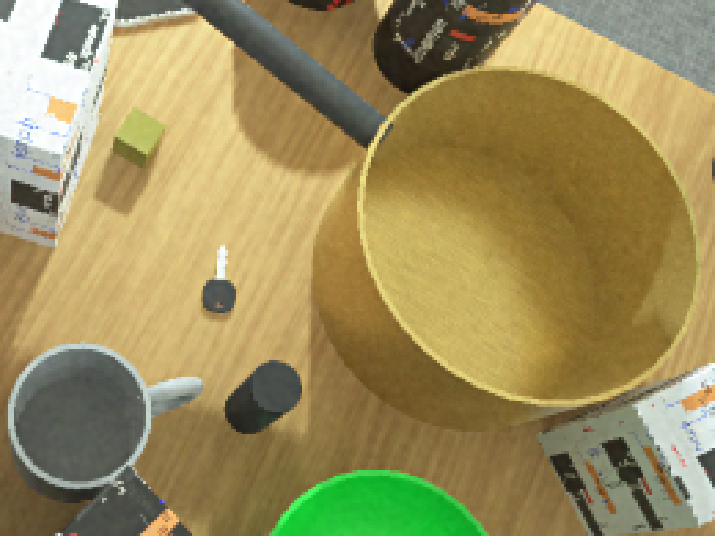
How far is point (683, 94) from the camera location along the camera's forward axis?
2.713 feet

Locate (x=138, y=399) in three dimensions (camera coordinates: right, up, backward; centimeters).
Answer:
(-11.8, -7.2, -58.0)

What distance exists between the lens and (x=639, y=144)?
2.206 ft

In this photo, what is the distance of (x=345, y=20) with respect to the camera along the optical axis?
76.7cm

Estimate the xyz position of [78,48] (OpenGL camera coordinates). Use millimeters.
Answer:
(-143, 113, -534)

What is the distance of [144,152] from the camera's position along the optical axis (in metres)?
0.669

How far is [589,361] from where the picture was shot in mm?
726

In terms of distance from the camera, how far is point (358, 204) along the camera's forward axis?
60.0cm

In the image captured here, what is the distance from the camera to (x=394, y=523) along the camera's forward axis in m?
0.663

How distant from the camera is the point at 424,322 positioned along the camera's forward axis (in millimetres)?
713

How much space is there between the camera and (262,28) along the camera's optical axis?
597mm
